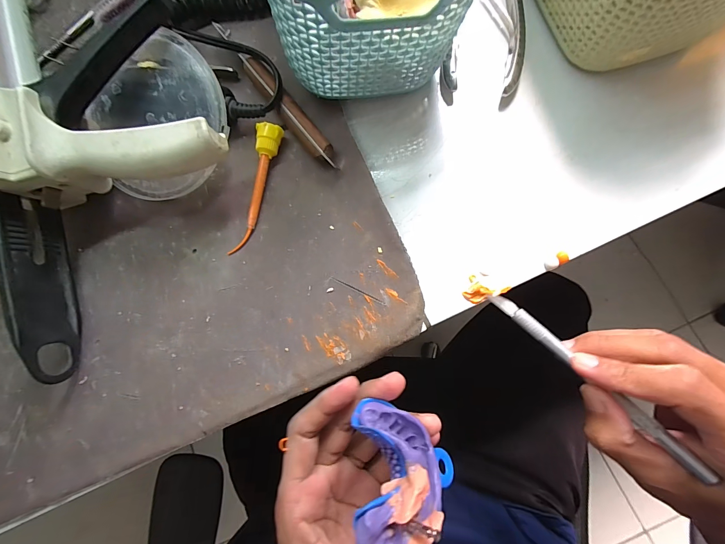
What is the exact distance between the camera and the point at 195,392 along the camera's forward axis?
20.0 cm

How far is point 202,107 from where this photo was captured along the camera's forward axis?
20.4 cm

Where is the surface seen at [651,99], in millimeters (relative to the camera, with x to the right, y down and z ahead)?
(195, -116, 217)

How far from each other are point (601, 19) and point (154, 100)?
277 mm

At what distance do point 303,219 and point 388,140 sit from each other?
0.082 metres

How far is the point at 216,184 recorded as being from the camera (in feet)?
0.737

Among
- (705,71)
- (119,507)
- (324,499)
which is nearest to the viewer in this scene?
(324,499)

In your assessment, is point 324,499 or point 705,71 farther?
point 705,71

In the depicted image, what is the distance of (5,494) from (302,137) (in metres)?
0.285

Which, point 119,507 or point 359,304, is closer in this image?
point 359,304

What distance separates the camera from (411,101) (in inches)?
9.02

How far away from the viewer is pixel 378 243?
0.687ft

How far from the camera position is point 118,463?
19.6 centimetres

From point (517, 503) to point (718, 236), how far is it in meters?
1.016

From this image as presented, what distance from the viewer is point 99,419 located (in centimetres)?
20.1

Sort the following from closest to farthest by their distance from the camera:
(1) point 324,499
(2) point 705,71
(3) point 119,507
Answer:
(1) point 324,499
(2) point 705,71
(3) point 119,507

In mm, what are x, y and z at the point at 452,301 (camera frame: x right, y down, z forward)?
(58, 19, 206)

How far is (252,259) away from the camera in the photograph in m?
0.214

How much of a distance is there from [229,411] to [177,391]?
3.6 centimetres

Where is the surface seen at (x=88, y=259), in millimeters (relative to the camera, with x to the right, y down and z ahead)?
(-186, -9, 218)

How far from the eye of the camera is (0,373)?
211 mm

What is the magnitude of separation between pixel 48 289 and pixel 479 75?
1.042 ft

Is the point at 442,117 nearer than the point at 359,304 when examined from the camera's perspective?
No
